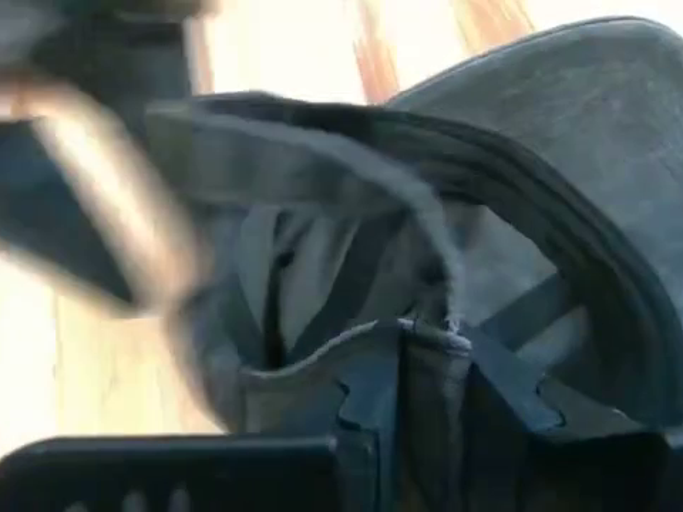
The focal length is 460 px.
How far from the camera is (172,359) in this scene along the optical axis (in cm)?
22.2

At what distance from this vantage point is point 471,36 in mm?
218

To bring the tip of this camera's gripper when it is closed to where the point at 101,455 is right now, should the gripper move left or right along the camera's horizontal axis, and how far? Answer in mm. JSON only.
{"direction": "left", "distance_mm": 38}

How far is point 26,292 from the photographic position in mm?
252

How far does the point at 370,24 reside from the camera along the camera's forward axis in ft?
0.769

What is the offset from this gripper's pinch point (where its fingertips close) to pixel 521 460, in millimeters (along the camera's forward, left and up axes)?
(-46, -4, -9)

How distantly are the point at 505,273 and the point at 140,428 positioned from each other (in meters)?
0.177

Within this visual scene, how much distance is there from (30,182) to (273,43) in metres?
0.151

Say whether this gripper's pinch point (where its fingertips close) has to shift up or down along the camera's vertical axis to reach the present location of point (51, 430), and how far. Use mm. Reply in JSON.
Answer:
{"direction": "down", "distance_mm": 64}

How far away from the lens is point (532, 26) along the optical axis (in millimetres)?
210

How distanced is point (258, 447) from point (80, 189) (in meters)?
0.148

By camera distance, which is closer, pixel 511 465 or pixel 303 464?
pixel 303 464

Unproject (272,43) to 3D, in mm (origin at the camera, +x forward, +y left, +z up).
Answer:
(248, 36, 112)

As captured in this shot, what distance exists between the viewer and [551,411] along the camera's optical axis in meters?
0.061

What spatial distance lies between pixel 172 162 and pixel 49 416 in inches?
6.74

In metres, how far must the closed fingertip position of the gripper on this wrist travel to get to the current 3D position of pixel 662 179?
0.115

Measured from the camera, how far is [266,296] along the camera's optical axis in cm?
14.3

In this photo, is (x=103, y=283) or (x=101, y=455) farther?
(x=103, y=283)

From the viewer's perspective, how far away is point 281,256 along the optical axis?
0.143 m

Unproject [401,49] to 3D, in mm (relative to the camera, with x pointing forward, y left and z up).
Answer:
(227, -30, 102)

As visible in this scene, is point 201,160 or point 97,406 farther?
point 97,406

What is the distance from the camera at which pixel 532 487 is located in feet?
0.191

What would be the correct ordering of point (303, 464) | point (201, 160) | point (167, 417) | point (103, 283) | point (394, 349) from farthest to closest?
point (167, 417) → point (103, 283) → point (201, 160) → point (394, 349) → point (303, 464)

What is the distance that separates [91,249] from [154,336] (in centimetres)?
9.1

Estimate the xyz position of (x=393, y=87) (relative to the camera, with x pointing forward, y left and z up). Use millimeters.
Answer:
(223, -26, 82)

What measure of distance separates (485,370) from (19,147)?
149mm

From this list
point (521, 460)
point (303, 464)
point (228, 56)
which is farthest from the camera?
point (228, 56)
